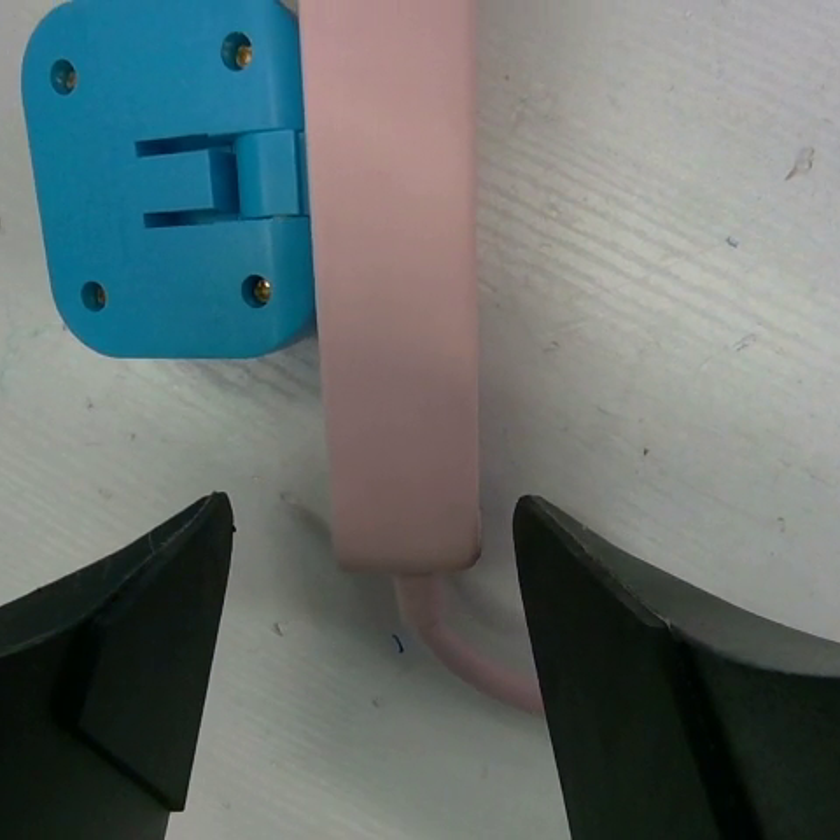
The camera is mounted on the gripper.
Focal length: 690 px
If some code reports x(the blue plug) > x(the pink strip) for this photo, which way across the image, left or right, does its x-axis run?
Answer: Left.
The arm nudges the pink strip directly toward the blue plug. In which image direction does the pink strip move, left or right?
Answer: Left.
